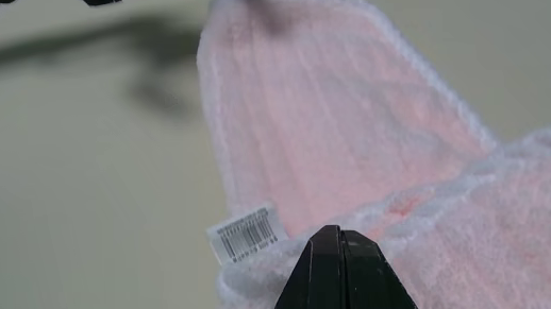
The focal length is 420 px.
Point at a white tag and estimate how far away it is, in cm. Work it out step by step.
Pixel: (239, 238)
Edges: (213, 250), (279, 219)
Size in the image = √((279 − 213)² + (250 − 219)²) = 73 px
Actual size ≈ 2.5 cm
Distance from the camera = focal length × actual size ÷ size in the image = 420 × 2.5 ÷ 73 = 14.4 cm
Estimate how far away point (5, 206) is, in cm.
18.9
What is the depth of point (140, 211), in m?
0.179
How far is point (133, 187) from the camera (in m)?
0.191
